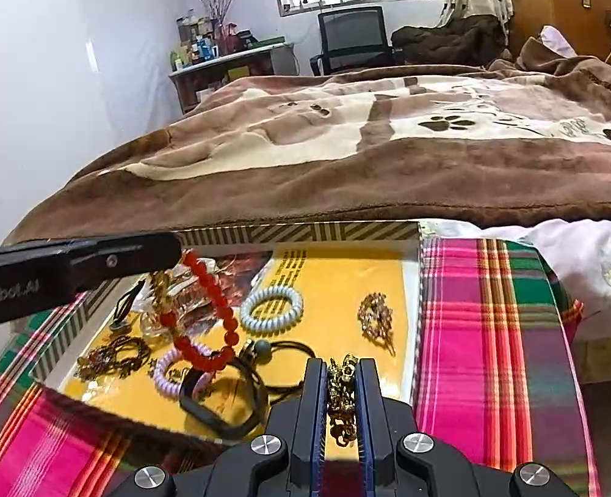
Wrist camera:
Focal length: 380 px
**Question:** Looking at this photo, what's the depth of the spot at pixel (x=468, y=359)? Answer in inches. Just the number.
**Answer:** 9.4

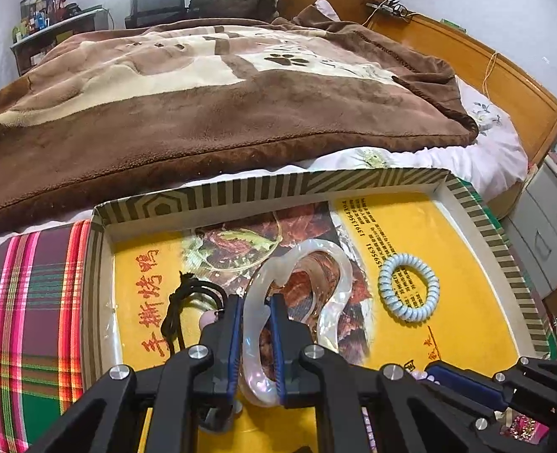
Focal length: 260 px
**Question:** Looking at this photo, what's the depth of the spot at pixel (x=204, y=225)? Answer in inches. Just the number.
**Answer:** 7.0

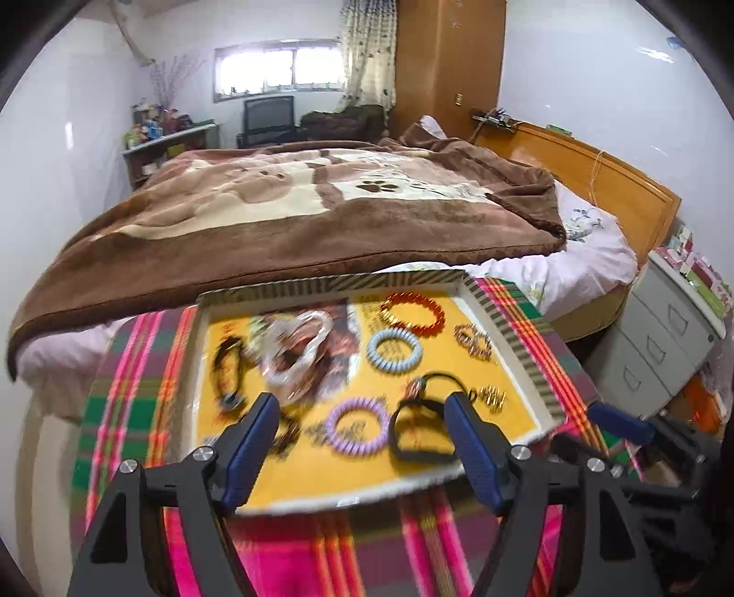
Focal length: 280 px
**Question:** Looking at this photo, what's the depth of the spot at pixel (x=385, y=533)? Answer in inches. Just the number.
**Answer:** 6.3

